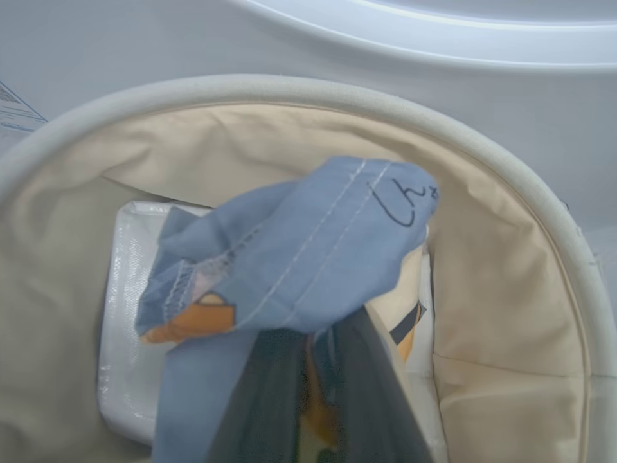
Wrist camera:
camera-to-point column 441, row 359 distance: 9in
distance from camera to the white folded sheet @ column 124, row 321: 9in
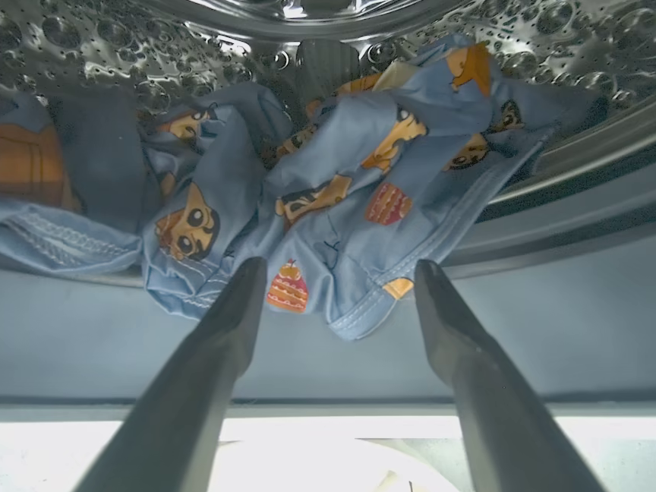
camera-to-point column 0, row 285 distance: 7in
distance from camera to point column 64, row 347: 7in
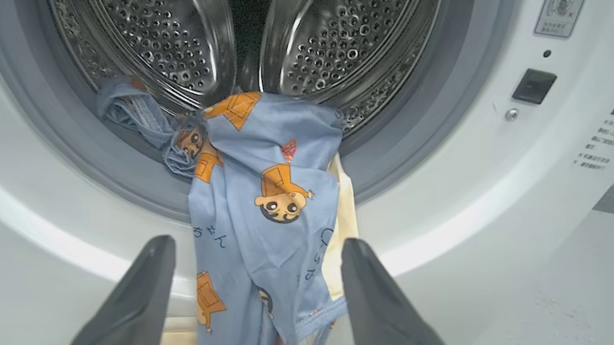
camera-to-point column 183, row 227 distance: 15in
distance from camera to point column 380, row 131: 14in
